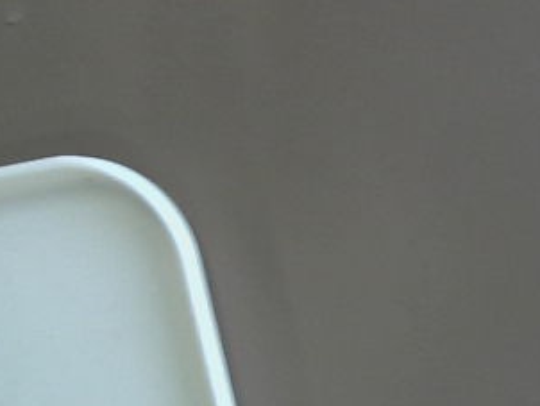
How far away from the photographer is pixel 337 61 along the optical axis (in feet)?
0.75

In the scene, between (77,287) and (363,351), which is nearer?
(363,351)

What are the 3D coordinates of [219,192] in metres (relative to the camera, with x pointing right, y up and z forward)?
(-0.015, 0.003, 0.247)

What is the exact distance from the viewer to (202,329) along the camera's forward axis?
0.25 m

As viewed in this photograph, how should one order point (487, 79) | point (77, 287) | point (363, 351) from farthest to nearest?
point (77, 287) → point (363, 351) → point (487, 79)

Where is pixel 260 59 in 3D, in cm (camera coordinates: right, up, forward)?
(-0.3, 4.1, 23.6)

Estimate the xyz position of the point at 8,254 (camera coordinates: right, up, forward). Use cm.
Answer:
(-8.0, -1.6, 27.1)

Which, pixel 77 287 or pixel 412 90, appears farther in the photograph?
pixel 77 287

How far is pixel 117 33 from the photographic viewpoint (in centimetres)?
24.9

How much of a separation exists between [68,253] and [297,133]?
0.08 metres

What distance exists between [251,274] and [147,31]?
0.08 metres

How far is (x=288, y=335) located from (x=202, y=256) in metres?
0.03

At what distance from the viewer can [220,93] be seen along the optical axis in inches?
9.52

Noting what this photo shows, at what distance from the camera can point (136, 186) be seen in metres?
0.25

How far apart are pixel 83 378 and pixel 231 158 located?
0.277ft

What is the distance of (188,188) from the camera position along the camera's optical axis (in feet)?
0.82

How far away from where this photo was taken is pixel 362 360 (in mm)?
241

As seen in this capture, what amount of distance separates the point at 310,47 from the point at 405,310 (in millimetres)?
79

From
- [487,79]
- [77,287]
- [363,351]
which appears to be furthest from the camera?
[77,287]

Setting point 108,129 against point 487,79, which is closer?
point 487,79

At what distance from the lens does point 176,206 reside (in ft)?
0.83

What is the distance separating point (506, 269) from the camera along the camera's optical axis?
0.733 ft
